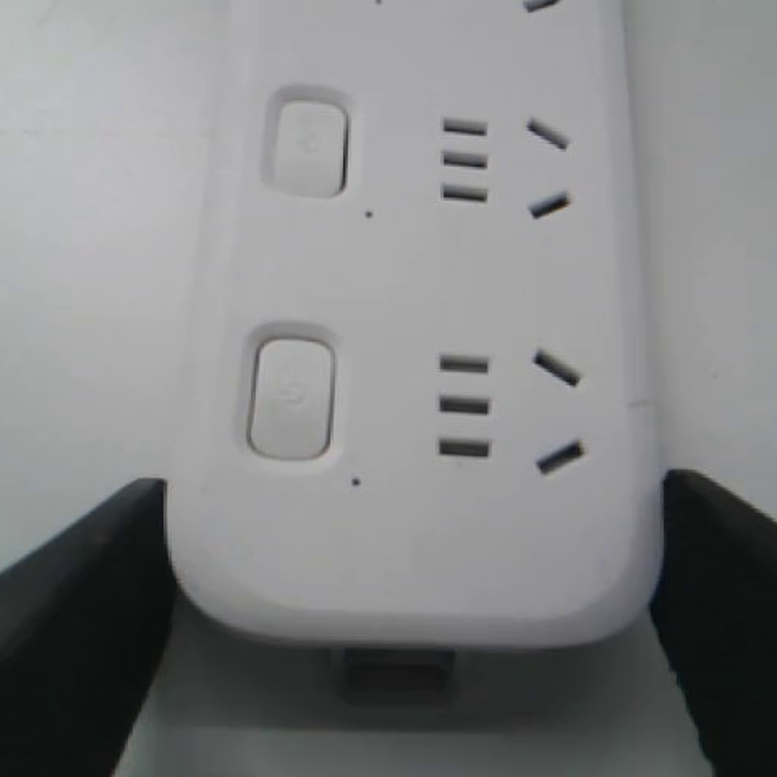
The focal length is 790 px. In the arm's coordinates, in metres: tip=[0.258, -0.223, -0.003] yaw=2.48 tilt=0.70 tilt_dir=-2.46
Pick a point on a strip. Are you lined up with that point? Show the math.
Strip: pixel (410, 551)
Where the gripper would land if lowered straight down: (418, 564)
Error right in the picture ≈ -0.003 m
Error up in the picture ≈ 0.001 m
Picture right, in the arm's axes = (cos(yaw), sin(yaw)) = (cos(2.48), sin(2.48)) = (-0.789, 0.614)
Picture up, in the arm's axes = (-sin(yaw), cos(yaw)) = (-0.614, -0.789)
Move = error right × picture right + error up × picture up = -0.003 × (-0.789, 0.614) + 0.001 × (-0.614, -0.789) = (0.002, -0.003) m
New position = tip + move = (0.258, -0.223) + (0.002, -0.003) = (0.260, -0.226) m
Distance to move = √(0.002² + (-0.003)²) = 0.004 m
Lined up (within 0.02 m)? 0.004 < 0.02, so yes
